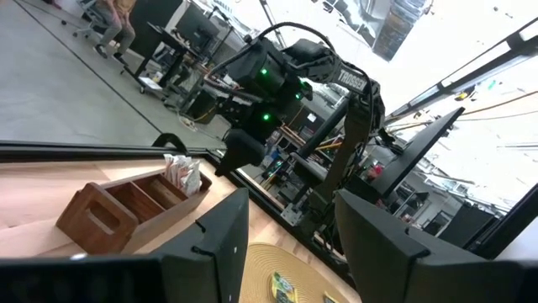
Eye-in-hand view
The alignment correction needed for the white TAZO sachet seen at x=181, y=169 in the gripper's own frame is 18.1 cm left and 14.8 cm down.
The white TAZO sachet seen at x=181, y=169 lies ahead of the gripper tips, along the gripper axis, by 37.6 cm.
